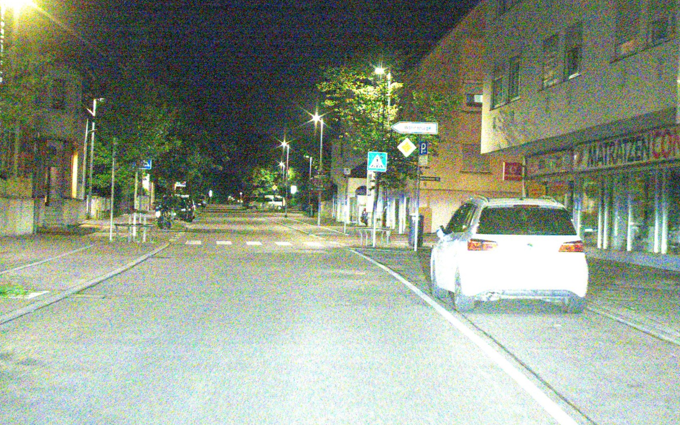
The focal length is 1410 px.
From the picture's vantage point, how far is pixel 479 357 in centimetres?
1396

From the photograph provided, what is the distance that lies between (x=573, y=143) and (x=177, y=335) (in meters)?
25.0

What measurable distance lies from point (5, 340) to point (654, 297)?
11115 mm

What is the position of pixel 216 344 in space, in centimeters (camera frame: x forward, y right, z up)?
(1512, -133, -140)

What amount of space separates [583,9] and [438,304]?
659 inches

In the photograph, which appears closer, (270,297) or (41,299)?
(41,299)

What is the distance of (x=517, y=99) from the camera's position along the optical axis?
43.0m

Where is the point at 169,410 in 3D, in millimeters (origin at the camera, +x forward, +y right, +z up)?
(10322, -1247, -1436)

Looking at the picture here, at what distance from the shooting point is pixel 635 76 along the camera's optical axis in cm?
3051

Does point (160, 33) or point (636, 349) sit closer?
point (636, 349)

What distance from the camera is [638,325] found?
678 inches

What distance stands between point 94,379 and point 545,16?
96.7 ft

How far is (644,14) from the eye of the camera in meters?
30.4

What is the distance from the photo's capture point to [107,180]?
261 feet

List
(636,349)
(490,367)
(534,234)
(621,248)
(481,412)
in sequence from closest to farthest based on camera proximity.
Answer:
(481,412) → (490,367) → (636,349) → (534,234) → (621,248)

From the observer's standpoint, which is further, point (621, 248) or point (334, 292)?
point (621, 248)

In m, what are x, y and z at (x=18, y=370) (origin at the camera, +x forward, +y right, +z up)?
(12.78, -2.91, -1.41)

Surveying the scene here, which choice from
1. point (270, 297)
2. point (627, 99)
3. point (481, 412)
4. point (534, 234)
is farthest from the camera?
point (627, 99)

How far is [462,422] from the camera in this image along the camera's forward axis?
9.91 meters

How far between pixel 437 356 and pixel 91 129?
5210cm

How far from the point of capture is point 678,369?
13.2 m

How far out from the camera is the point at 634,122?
101 ft

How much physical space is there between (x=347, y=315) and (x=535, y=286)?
8.29 feet
